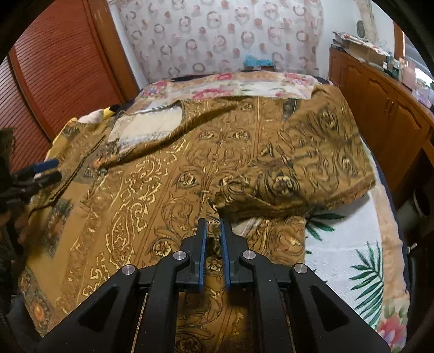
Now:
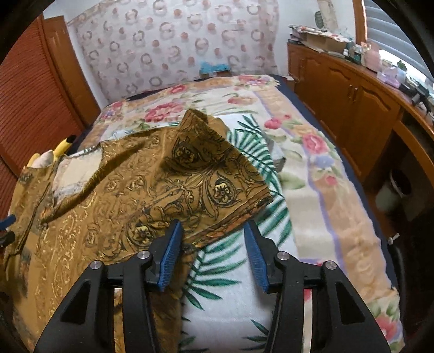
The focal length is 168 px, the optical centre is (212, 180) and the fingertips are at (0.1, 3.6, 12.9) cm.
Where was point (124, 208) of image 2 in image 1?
[231, 153]
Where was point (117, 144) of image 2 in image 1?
[203, 103]
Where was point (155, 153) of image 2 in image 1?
[250, 115]
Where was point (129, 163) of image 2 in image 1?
[224, 119]
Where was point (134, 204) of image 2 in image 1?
[244, 150]
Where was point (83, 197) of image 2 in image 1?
[165, 144]
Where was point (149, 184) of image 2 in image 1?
[256, 136]
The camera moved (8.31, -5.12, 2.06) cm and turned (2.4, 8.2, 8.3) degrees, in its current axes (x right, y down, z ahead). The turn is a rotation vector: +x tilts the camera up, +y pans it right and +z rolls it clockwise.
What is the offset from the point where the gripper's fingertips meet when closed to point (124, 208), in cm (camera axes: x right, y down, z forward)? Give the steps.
In image 1: (231, 153)
Lens distortion: too large to triangulate
Depth by eye ≈ 15.3 cm
Right of the camera ≈ -9.0 cm
Down from the camera ≈ 2.9 cm
Offset = (right, down, depth) − fingertips = (-9.0, 2.9, 15.3) − (0.1, 3.6, 12.9) = (-9.1, -0.7, 2.4) cm
Would closing now pinch that exact spot? no
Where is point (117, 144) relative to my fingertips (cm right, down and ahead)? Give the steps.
In image 1: (203, 103)
Lens distortion: too large to triangulate
Depth by eye ≈ 23.1 cm
Right of the camera ≈ -15.1 cm
Down from the camera ≈ -5.7 cm
Offset = (right, down, depth) − fingertips = (-15.1, -5.7, 23.1) − (0.1, 3.6, 12.9) = (-15.2, -9.3, 10.2) cm
Would closing now pinch that exact spot? no
